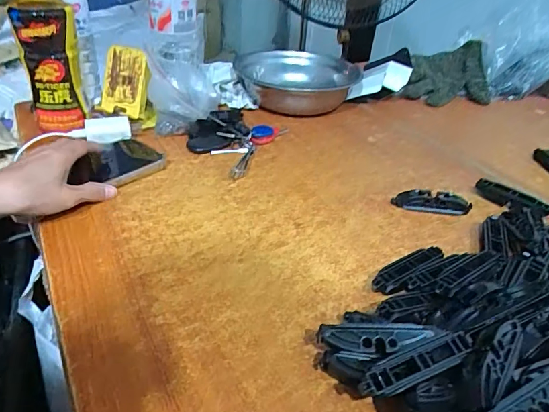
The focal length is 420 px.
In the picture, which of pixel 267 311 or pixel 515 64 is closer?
pixel 267 311

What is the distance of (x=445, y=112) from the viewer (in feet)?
2.266

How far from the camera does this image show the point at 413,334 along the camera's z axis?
0.276 m

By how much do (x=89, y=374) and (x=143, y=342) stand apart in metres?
0.039

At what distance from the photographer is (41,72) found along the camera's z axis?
1.648 ft

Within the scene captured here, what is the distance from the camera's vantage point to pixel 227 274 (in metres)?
0.359

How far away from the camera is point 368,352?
10.76 inches

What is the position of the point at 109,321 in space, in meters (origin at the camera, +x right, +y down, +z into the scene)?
(-0.120, 0.083, 0.306)

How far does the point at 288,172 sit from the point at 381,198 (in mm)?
112

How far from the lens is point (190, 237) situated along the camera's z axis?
0.395m

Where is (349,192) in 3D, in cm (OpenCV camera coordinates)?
(8.4, -1.5, 47.3)

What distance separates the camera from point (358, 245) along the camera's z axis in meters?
0.401

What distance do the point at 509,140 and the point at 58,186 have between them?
0.586m

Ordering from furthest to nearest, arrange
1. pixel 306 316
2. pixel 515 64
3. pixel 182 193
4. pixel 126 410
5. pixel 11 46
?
pixel 11 46, pixel 515 64, pixel 182 193, pixel 306 316, pixel 126 410

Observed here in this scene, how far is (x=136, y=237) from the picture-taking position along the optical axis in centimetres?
39.0

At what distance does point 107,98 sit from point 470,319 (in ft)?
1.702

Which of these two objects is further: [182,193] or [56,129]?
[56,129]

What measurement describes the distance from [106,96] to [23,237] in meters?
0.394

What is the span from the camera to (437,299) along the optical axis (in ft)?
1.018

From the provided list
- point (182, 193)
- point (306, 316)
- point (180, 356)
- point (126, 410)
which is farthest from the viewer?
point (182, 193)

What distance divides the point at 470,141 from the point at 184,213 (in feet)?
1.389

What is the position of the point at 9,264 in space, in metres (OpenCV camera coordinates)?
(-0.503, 0.110, 0.802)

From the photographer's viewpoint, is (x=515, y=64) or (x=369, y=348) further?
(x=515, y=64)
